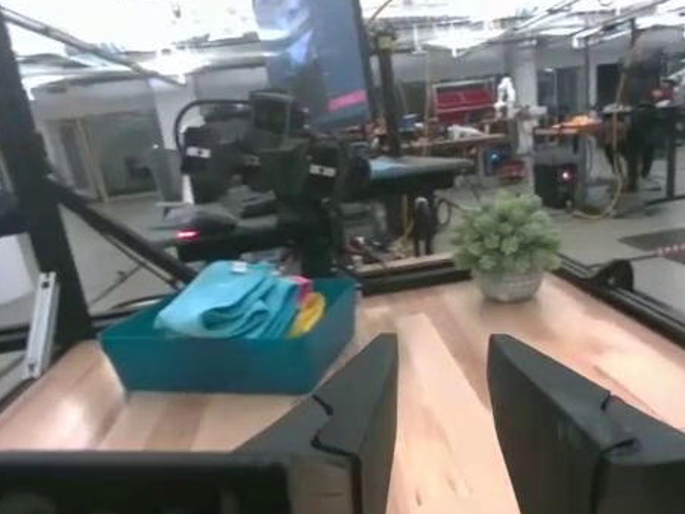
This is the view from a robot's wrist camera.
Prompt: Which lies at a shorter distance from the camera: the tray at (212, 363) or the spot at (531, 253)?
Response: The tray at (212, 363)

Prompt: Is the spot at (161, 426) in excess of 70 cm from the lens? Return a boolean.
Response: False

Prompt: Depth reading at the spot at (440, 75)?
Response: 492.8 cm

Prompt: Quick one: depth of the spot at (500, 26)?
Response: 481.7 cm

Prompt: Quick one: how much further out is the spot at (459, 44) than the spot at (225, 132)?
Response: 429.5 cm

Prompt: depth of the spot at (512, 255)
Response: 60.3 cm

